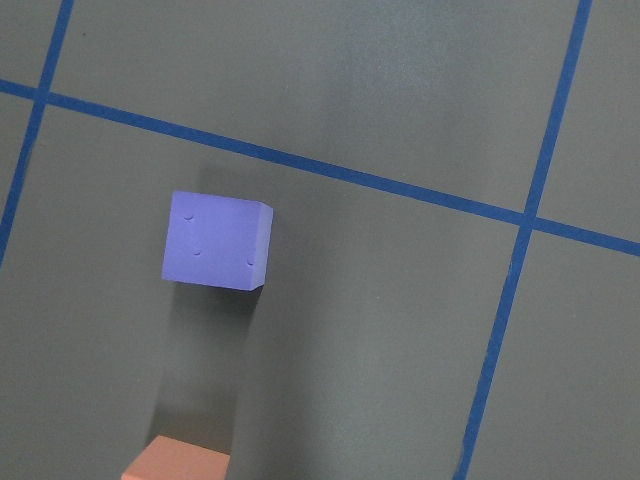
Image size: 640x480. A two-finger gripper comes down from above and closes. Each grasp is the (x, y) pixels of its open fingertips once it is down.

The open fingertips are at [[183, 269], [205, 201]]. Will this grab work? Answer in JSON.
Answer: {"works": false, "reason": "too_narrow"}

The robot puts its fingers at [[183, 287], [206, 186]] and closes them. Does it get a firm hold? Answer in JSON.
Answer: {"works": true}

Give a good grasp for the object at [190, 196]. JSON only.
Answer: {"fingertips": [[217, 301], [234, 181]]}

